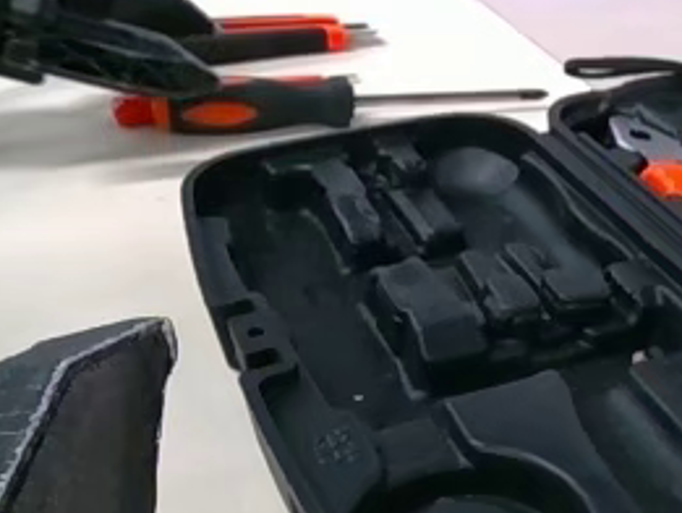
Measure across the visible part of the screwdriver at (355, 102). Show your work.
Physical size ~ 21.5 cm
Endpoints: (115, 110), (546, 96)
Size in the image = sqrt((546 - 115)**2 + (110 - 96)**2) = 431 px
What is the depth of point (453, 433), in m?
0.27
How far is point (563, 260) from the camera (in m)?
0.35
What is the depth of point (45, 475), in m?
0.07
